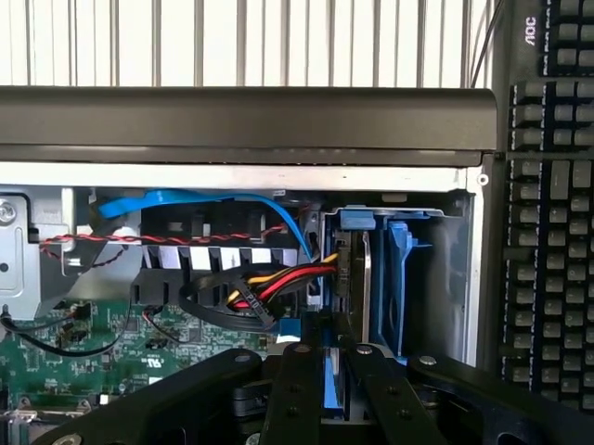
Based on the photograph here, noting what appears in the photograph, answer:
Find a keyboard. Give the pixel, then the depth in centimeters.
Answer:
(552, 204), 29.8 centimeters

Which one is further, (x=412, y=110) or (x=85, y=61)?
(x=85, y=61)

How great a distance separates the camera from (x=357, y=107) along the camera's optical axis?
162 millimetres

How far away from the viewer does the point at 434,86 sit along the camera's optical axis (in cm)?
33.4

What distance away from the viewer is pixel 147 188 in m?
0.174

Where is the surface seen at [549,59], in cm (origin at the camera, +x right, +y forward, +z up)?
(20.8, 29.6, 13.7)

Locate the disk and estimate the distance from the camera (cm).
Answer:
[353,278], 18.7 cm

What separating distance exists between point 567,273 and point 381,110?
9.81 inches

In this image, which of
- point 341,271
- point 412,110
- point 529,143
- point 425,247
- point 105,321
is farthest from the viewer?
point 105,321

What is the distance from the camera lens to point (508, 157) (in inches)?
12.27

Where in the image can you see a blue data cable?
[176,197]

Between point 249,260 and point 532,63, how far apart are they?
0.284 m

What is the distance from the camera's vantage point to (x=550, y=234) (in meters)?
0.296

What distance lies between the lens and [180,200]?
0.177 meters

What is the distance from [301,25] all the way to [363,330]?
0.924 ft

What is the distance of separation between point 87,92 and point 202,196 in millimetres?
71

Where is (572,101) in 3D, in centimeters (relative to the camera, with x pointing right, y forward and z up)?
(22.3, 29.2, 10.1)

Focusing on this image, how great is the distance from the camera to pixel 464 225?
0.176m

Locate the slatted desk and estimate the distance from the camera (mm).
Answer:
(232, 42), 337 mm

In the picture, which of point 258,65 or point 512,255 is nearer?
point 512,255

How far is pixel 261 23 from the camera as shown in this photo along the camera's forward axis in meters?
0.335
